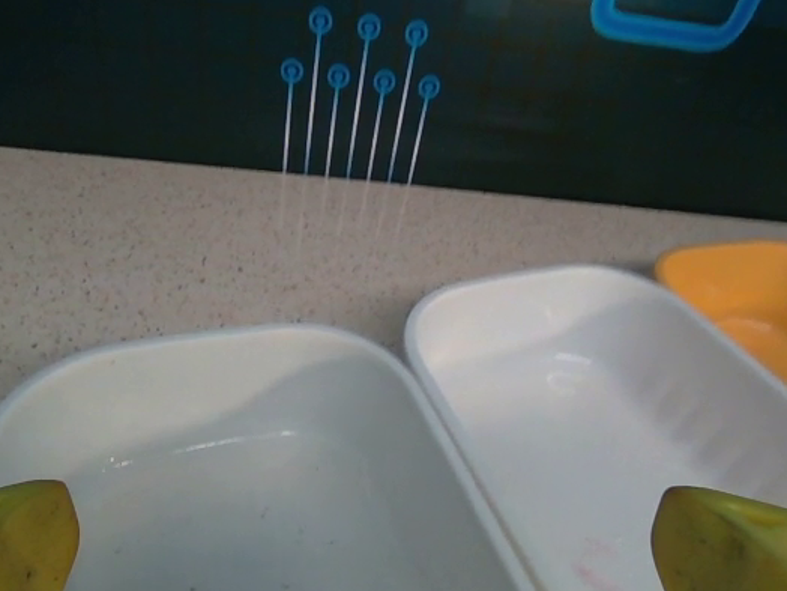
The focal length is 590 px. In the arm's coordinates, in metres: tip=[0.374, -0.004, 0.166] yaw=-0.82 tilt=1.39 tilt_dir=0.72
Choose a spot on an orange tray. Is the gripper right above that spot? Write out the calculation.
Orange tray: at (766, 292)
Going straight down, the gripper lands: below the image
Error right in the image ≈ 0.298 m
Error up in the image ≈ 0.274 m
Image right, in the arm's axes = (cos(yaw), sin(yaw)) = (cos(-0.82), sin(-0.82)) = (0.682, -0.731)
Image up, in the arm's axes = (-sin(yaw), cos(yaw)) = (0.731, 0.682)
Move = error right × image right + error up × image up = 0.298 × (0.682, -0.731) + 0.274 × (0.731, 0.682) = (0.404, -0.031) m
Target = tip + move = (0.374, -0.004) + (0.404, -0.031) = (0.778, -0.035) m
Distance to move = √(0.404² + (-0.031)²) = 0.405 m
Lined up (within 0.02 m)? 0.405 ≥ 0.02, so no
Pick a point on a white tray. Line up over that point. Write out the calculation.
White tray: at (586, 394)
Going straight down, the gripper lands: below the image
Error right in the image ≈ 0.151 m
Error up in the image ≈ 0.184 m
Image right, in the arm's axes = (cos(yaw), sin(yaw)) = (cos(-0.82), sin(-0.82)) = (0.682, -0.731)
Image up, in the arm's axes = (-sin(yaw), cos(yaw)) = (0.731, 0.682)
Move = error right × image right + error up × image up = 0.151 × (0.682, -0.731) + 0.184 × (0.731, 0.682) = (0.237, 0.015) m
Target = tip + move = (0.374, -0.004) + (0.237, 0.015) = (0.611, 0.011) m
Distance to move = √(0.237² + 0.015²) = 0.237 m
Lined up before the move (within 0.02 m)? 0.237 ≥ 0.02, so no
